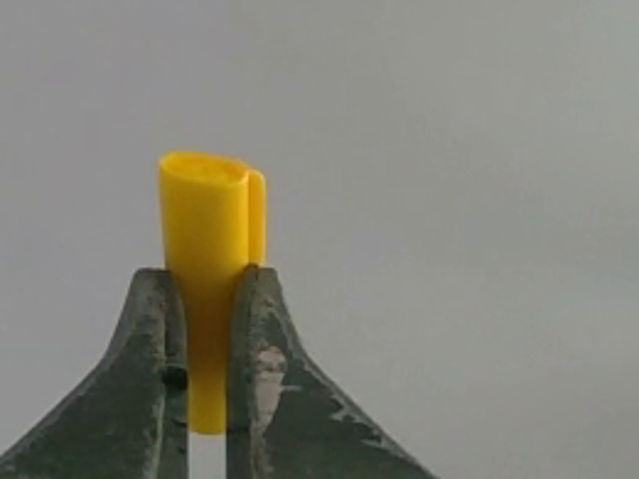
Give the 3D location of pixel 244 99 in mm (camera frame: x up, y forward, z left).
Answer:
(109, 816, 59)

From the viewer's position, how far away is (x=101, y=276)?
80.6cm

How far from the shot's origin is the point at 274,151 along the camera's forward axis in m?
0.822

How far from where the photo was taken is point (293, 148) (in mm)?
825

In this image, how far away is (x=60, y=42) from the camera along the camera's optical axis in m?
0.791

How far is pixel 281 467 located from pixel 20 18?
2.496 ft

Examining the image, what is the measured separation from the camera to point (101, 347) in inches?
31.83

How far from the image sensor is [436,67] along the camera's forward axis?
84.0 centimetres

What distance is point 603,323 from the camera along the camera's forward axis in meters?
0.874

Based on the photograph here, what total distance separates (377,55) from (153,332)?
73.6cm

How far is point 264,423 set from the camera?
9.2 cm

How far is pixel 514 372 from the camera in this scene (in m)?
0.864

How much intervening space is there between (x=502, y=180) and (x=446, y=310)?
0.368ft

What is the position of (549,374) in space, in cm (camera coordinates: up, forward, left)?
(-10.5, 86.9, -17.9)

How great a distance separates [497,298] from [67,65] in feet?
1.254

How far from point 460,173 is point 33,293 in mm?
345

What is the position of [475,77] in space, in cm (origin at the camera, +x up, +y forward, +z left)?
(12.9, 84.6, -12.1)
